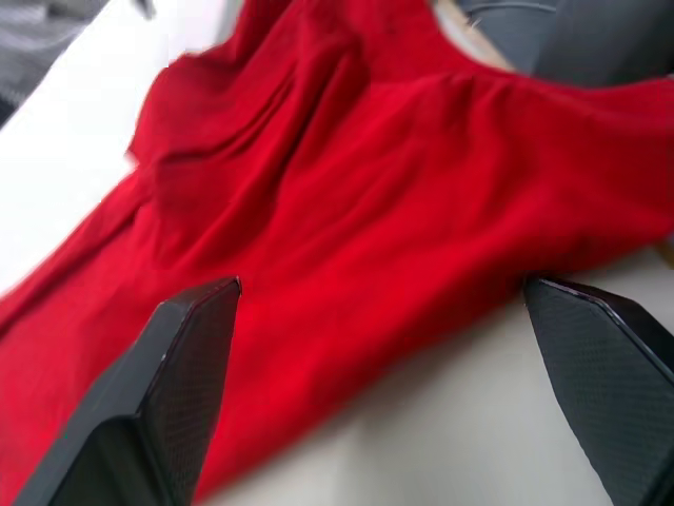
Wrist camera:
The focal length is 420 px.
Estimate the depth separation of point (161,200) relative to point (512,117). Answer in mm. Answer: 77 mm
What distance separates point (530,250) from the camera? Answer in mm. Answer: 89 mm
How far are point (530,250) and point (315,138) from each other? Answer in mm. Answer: 98 mm
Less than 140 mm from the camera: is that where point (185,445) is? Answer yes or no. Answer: Yes
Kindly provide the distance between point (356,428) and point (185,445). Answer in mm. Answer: 51 mm
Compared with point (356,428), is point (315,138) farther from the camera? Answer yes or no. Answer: Yes
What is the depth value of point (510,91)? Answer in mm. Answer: 110 mm
